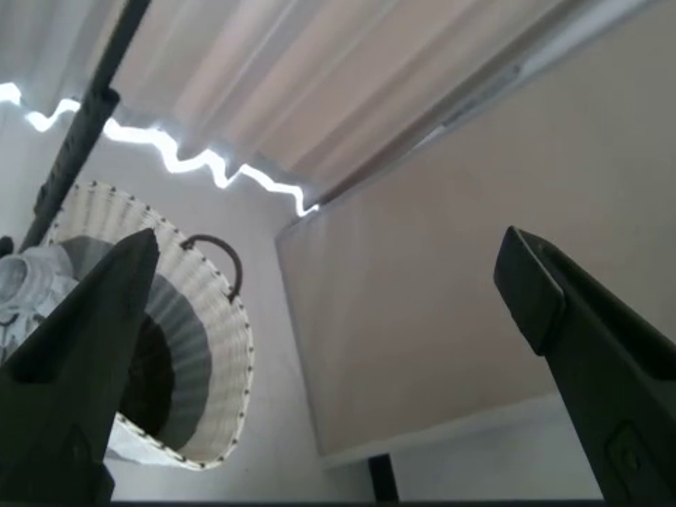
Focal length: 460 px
Report the depth value at the spot at 462,127. Report lengths in m.
1.34 m, roughly.
Range to the spot at 507,441? Report lengths in m.
Roughly 1.19 m.
Can you measure the spot at 507,441 to the spot at 462,127? Report lengths in m.
Roughly 0.86 m.
Ranking the spot at 233,59 and the spot at 624,218 by distance from the camera, which comes out farther?
The spot at 233,59 sits farther back.
Estimate depth: the spot at 280,479. Report lengths in m.
Roughly 1.27 m from the viewpoint.
Of the spot at 461,465 and the spot at 113,203, which one is farther from the camera?
I'd go with the spot at 461,465.
what's the real distance the spot at 461,465 to the spot at 624,218
Report lengths in m.
0.75 m or so.
